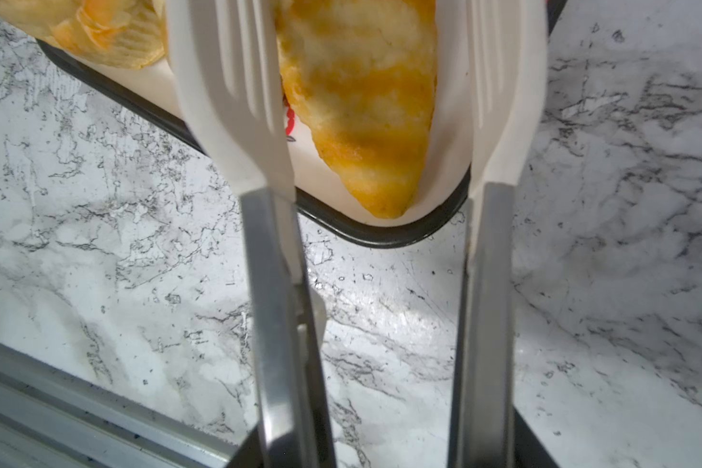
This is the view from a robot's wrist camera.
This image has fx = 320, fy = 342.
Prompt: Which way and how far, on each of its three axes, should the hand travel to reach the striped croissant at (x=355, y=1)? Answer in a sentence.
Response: Head 1.1 centimetres to the left, 9.5 centimetres up and 5.7 centimetres forward.

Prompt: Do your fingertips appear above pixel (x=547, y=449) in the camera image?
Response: Yes.

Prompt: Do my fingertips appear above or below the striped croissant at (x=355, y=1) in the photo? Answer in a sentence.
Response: In the photo, the fingertips are below the striped croissant at (x=355, y=1).

